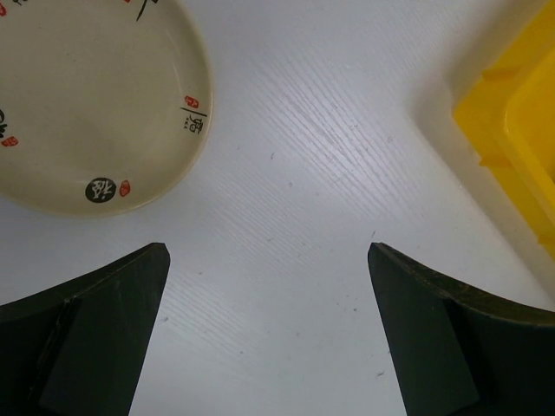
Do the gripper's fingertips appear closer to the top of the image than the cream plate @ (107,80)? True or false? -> False
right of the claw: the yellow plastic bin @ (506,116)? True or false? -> True
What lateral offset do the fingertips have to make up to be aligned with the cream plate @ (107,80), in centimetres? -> left by 9.8
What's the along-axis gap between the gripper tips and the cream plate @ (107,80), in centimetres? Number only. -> 10.8
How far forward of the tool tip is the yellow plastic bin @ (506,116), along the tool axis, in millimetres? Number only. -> 109
